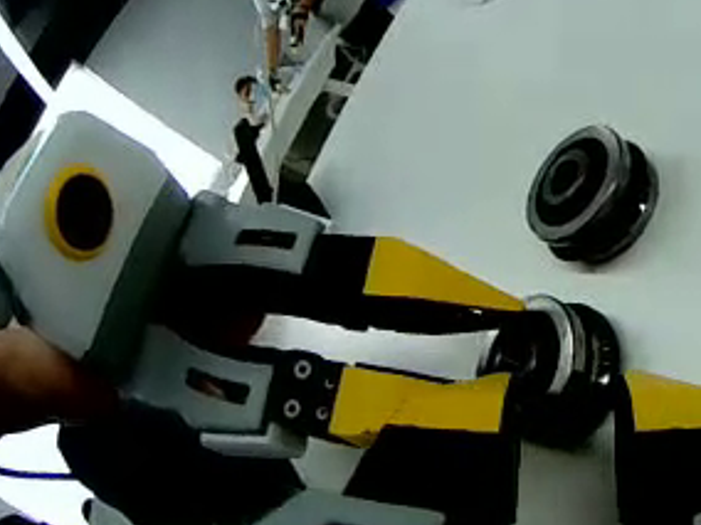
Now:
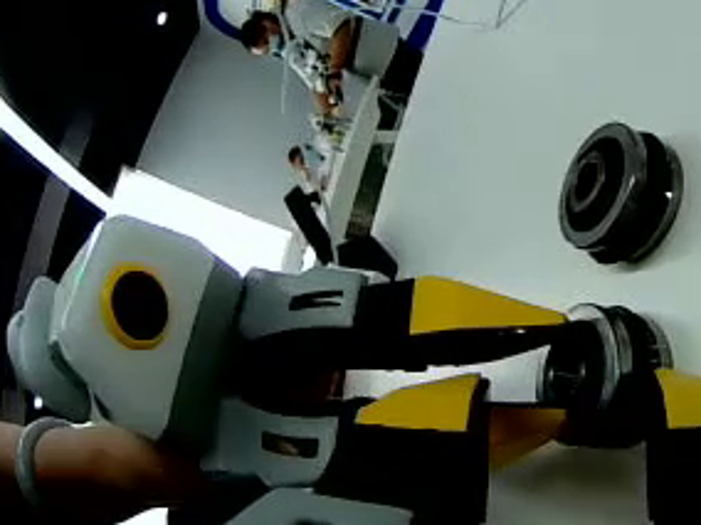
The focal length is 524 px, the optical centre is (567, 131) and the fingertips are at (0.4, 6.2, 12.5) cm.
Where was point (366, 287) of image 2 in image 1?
[322, 235]
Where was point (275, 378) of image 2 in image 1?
[206, 312]
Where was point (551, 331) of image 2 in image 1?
[506, 316]
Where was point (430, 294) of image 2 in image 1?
[390, 257]
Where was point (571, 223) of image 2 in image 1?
[540, 214]
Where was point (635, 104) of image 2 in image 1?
[620, 111]
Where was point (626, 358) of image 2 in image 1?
[580, 356]
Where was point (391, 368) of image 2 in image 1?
[330, 322]
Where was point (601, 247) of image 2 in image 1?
[566, 244]
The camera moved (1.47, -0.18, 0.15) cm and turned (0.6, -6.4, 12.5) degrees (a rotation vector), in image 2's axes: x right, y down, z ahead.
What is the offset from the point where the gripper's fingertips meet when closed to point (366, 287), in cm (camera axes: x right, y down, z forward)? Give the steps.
Same point in image 1: (322, 235)
Lens distortion: significant, but it mostly cancels in the depth
With the camera's turn undone = (322, 235) rotated by (-0.6, 6.4, -12.5) degrees = (416, 279)
Parallax in x = 416 − 366 = 50 px
Pixels from centre = 416 − 567 = -151 px
Depth = (focal length × move right − pixels from centre × move ahead) / parallax = (524 × 1.47 − (-151) × 0.15) / 50 = (770.28 − (-22.65)) / 50 = 792.93 / 50 = 15.9 cm
Right of the camera ≈ -6.6 cm
Down from the camera ≈ 5.1 cm
Offset = (right, down, depth) − fingertips = (-6.6, 5.1, 15.9) − (0.4, 6.2, 12.5) = (-7.0, -1.1, 3.4) cm
Between the fingers? no
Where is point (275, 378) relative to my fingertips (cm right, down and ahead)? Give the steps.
Same point in image 1: (206, 312)
Lens distortion: significant, but it mostly cancels in the depth
With the camera's turn undone = (206, 312) rotated by (-0.6, 6.4, -12.5) degrees = (329, 370)
Parallax in x = 329 − 275 = 54 px
Pixels from centre = 329 − 567 = -238 px
Depth = (focal length × move right − pixels from centre × move ahead) / parallax = (524 × 1.47 − (-238) × 0.15) / 54 = (770.28 − (-35.7)) / 54 = 805.98 / 54 = 14.9 cm
Right of the camera ≈ -10.3 cm
Down from the camera ≈ 8.7 cm
Offset = (right, down, depth) − fingertips = (-10.3, 8.7, 14.9) − (0.4, 6.2, 12.5) = (-10.7, 2.5, 2.4) cm
Between the fingers? no
